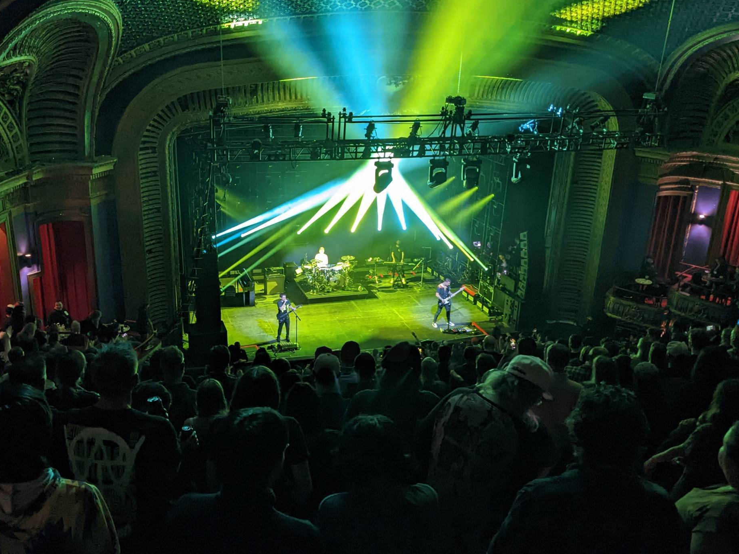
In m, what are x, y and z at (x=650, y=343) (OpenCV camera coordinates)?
(3.40, 0.80, 7.81)

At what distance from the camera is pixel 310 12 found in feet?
37.6

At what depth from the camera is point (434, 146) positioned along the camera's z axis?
1259 cm

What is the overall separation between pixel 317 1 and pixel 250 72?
2.06 m

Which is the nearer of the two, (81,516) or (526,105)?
(81,516)

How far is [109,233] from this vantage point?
12440 millimetres

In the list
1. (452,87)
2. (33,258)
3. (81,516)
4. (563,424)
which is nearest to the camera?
(81,516)

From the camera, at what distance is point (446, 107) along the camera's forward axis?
12.1 m

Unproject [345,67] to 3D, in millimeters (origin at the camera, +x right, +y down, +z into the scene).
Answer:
(-481, -4209, 12874)

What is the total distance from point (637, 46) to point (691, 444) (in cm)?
1211

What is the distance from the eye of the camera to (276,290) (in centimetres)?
1758

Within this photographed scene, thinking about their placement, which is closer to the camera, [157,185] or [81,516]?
[81,516]

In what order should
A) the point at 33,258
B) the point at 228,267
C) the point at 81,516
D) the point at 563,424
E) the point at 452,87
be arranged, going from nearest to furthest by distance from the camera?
the point at 81,516
the point at 563,424
the point at 33,258
the point at 452,87
the point at 228,267

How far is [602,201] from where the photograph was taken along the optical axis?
48.9 ft

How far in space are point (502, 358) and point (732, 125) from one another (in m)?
10.6

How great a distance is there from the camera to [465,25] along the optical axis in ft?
40.2

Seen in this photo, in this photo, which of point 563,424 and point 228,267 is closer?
point 563,424

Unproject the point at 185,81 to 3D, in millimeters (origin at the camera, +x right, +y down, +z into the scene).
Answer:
(-3543, -3767, 12221)

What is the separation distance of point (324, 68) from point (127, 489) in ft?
36.9

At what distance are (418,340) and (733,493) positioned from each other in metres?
11.5

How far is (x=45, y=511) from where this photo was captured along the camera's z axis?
220cm

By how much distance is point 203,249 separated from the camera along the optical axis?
1307 centimetres

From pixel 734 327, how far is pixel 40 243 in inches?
449
